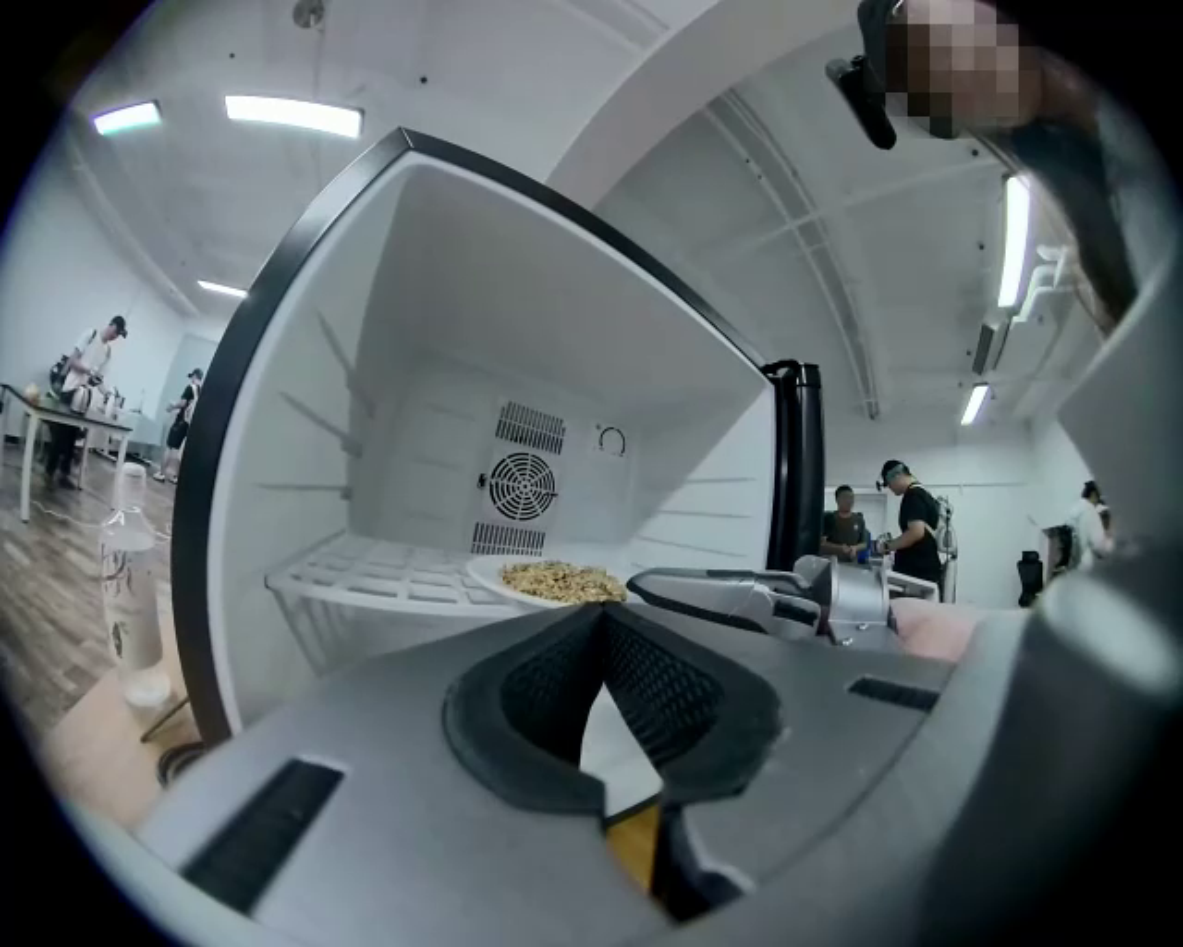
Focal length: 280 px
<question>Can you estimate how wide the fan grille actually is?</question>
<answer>8.0 cm</answer>
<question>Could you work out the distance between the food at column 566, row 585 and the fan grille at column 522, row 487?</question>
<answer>17.2 cm</answer>
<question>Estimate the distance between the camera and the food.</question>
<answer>17.1 cm</answer>
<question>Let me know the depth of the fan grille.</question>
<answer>32.0 cm</answer>
